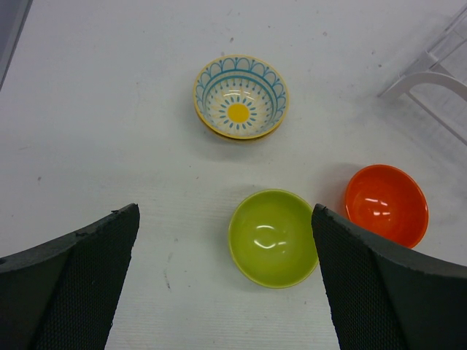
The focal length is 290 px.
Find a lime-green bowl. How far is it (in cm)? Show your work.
Pixel: (271, 242)
Edges: (265, 190), (277, 287)
Size in pixels = sqrt((277 - 265)^2 + (287 - 190)^2) = 98 px
Physical size: about 11.1 cm
Depth = focal length * physical size / size in pixels = 290 * 11.1 / 98 = 32.8 cm
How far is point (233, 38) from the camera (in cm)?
45.7
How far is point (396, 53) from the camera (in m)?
0.49
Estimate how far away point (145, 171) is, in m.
0.38
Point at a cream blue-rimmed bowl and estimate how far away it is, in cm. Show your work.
Pixel: (241, 94)
Edges: (193, 97), (288, 97)
Size in pixels = 288 - 193 = 95 px
Physical size: about 12.1 cm
Depth = focal length * physical size / size in pixels = 290 * 12.1 / 95 = 36.9 cm
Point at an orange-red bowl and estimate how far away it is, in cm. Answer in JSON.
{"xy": [384, 200], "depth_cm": 38.8}
